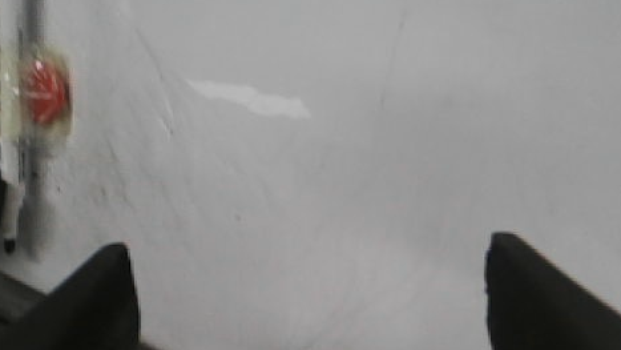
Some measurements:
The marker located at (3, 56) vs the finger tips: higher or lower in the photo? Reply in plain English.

The marker located at (3, 56) is higher in the photo.

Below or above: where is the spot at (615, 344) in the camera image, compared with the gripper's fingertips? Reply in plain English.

The spot at (615, 344) appears below the gripper's fingertips in the camera image.

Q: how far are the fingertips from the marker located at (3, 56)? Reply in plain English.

It measures 26.3 centimeters.

